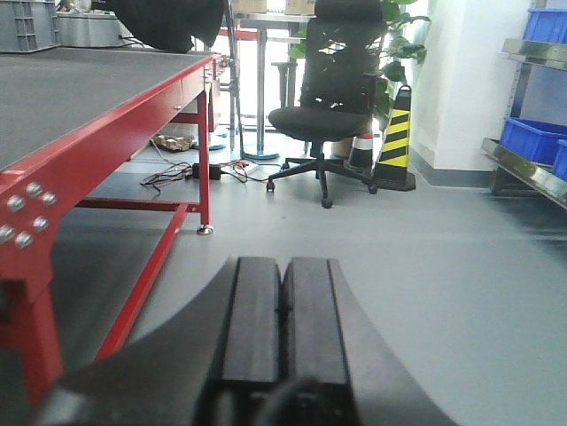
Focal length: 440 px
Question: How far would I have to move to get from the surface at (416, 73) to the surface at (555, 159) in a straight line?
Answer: 129.4 cm or so.

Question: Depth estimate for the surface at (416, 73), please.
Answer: Its depth is about 317.6 cm.

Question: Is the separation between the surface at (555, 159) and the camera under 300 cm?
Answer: Yes

